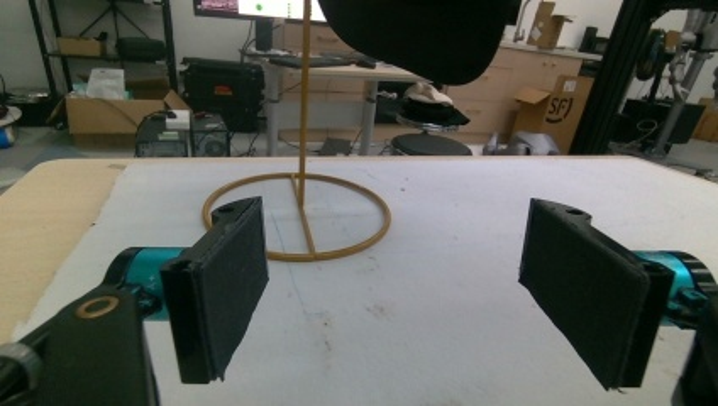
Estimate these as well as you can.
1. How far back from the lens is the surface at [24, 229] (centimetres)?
27.9
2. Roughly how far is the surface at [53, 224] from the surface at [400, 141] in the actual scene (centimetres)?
123.4
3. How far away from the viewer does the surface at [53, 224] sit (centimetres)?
29.0
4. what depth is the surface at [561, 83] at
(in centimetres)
276.5
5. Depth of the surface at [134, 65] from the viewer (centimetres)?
250.8
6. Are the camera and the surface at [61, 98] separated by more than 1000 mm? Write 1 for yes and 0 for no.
1
